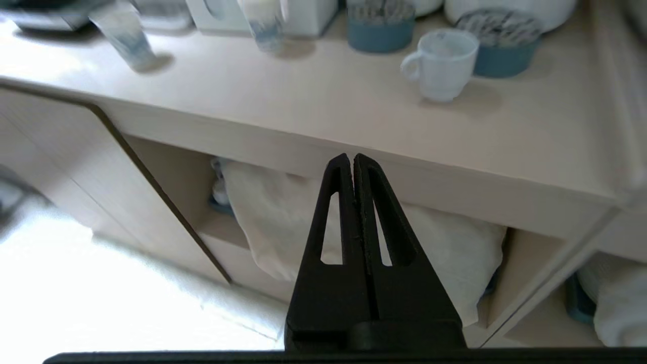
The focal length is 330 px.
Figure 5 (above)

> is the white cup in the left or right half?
right
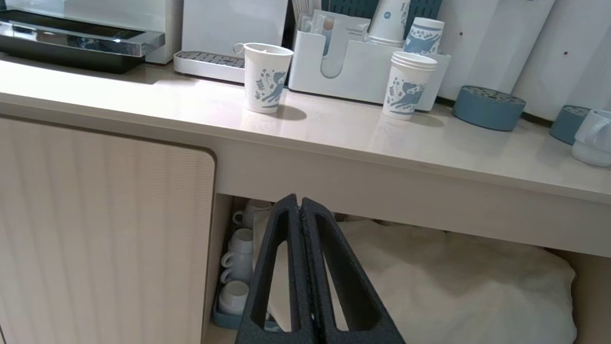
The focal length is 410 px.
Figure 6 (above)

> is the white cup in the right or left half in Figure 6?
right
